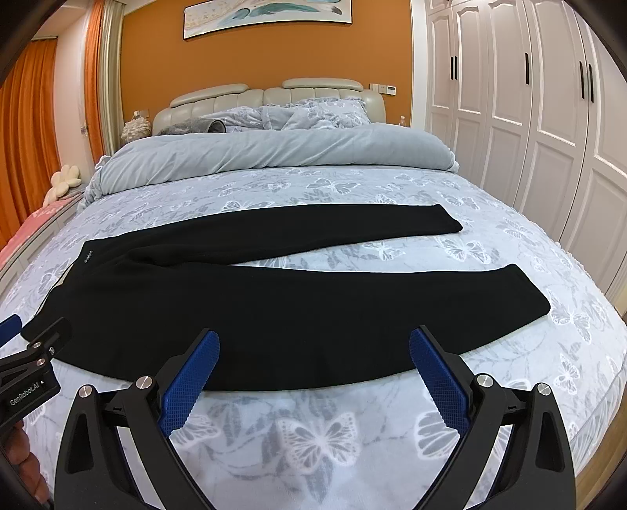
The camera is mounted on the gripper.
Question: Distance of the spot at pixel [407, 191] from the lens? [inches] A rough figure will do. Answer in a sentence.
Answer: Relative to the camera, the spot at pixel [407, 191] sits at a depth of 26 inches.

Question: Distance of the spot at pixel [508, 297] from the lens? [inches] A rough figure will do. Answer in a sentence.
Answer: Relative to the camera, the spot at pixel [508, 297] sits at a depth of 11 inches.

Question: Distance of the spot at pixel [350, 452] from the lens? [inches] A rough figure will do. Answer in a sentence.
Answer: Relative to the camera, the spot at pixel [350, 452] sits at a depth of 6 inches.

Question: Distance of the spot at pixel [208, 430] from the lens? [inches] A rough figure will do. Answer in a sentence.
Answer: Relative to the camera, the spot at pixel [208, 430] sits at a depth of 7 inches.

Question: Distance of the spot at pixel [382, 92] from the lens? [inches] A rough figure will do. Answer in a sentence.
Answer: Relative to the camera, the spot at pixel [382, 92] sits at a depth of 68 inches.

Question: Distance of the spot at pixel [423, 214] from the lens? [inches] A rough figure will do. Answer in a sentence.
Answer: Relative to the camera, the spot at pixel [423, 214] sits at a depth of 20 inches.

